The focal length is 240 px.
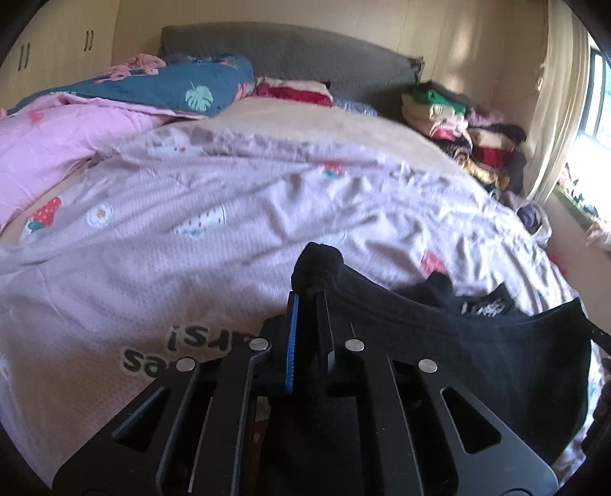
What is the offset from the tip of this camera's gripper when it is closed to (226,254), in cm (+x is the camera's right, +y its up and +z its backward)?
(-7.2, 2.4, -8.0)

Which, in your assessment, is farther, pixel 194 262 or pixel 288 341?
pixel 194 262

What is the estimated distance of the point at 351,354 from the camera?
2.84 inches

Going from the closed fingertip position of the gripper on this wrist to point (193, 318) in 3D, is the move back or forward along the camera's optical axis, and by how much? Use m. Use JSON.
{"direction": "forward", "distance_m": 0.025}

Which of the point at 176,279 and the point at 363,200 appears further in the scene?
the point at 363,200

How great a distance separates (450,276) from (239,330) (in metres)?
0.262

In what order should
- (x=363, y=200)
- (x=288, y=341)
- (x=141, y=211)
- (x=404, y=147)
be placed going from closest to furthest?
(x=288, y=341)
(x=141, y=211)
(x=363, y=200)
(x=404, y=147)

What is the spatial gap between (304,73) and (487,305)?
5.847 ft

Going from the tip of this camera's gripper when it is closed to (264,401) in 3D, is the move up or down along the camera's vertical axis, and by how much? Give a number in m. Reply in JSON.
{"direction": "down", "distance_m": 0.067}

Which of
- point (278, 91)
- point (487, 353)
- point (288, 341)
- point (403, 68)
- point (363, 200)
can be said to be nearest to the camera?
point (288, 341)

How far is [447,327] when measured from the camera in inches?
6.73

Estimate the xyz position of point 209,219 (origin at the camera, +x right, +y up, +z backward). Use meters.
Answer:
(-0.104, 0.026, -0.241)

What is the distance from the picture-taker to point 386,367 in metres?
0.063

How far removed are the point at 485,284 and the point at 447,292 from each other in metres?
0.118

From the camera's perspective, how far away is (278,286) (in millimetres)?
197

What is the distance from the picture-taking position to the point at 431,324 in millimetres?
170

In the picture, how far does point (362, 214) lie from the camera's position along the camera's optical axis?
1.053 feet

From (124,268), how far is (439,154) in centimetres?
118.8

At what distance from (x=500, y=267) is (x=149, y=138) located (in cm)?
70.1

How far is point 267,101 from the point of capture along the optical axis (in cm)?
106.6

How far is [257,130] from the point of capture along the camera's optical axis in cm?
61.0

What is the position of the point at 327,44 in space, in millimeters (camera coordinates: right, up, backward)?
(171, 1485, -1282)

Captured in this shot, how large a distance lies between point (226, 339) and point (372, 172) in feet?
1.348

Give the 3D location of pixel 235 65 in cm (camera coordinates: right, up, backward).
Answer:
(-38.2, 97.2, -97.9)

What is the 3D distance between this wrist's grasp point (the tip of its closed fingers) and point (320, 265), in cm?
2.7

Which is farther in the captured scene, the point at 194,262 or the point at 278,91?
the point at 278,91

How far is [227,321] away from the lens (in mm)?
163
